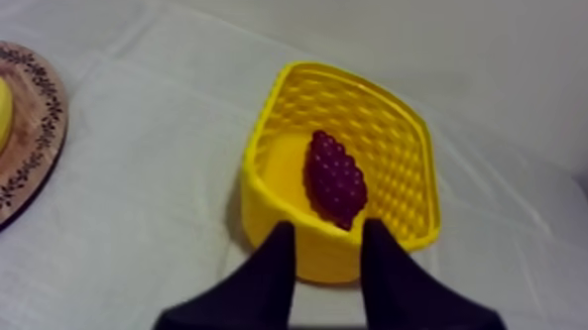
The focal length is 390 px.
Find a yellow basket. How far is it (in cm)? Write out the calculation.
Pixel: (260, 136)
Endpoints: (248, 139), (441, 229)
Span in the image = √((441 - 248)² + (229 - 139)²) = 213 px
Real span ≈ 17.1 cm
Depth = focal length · real span / span in the image = 390 · 17.1 / 213 = 31.3 cm
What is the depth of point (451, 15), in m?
0.564
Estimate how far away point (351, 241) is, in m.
0.262
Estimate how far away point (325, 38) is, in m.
0.596
